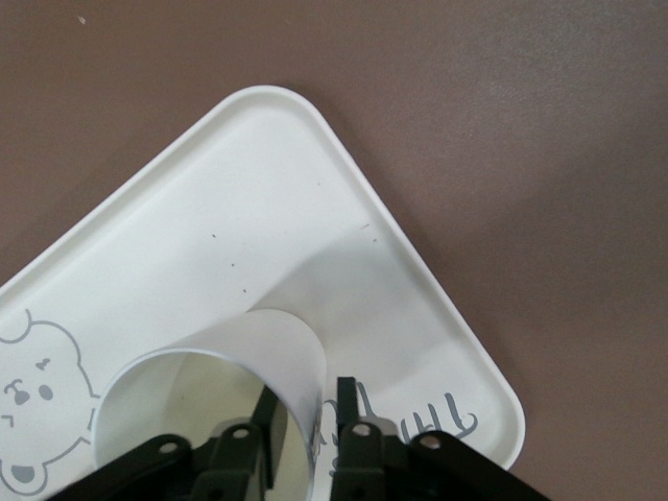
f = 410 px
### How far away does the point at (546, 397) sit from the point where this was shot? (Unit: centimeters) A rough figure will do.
20 centimeters

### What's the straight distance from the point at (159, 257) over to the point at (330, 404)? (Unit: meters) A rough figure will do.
0.12 meters

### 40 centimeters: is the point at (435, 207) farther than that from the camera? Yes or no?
no

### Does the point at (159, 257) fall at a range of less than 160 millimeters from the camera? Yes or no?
no

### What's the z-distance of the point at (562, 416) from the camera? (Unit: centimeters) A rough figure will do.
20 centimeters

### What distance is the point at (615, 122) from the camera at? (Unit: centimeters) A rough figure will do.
18 centimeters

